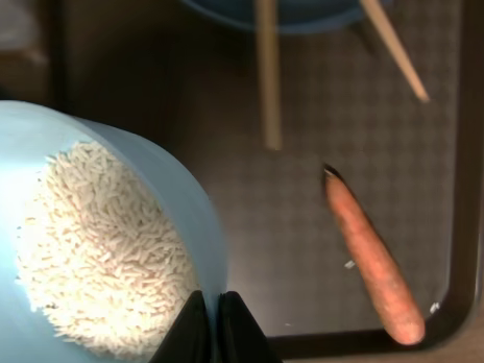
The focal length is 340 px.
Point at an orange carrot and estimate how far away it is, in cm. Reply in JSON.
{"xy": [397, 309], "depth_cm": 22.6}
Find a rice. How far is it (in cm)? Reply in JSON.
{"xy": [107, 277], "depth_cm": 12.3}
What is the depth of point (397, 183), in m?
0.246
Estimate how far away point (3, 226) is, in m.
0.128
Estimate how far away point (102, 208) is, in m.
0.120
